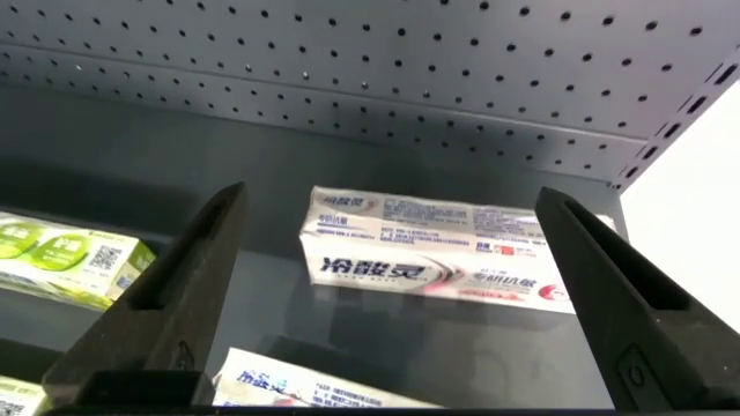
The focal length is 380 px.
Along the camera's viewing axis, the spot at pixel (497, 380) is 22.7 centimetres out.
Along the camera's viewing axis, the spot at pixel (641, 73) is 22.4 centimetres out.
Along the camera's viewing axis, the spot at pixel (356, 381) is 22.8 centimetres out.
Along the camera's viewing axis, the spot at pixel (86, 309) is 25.3 centimetres out.
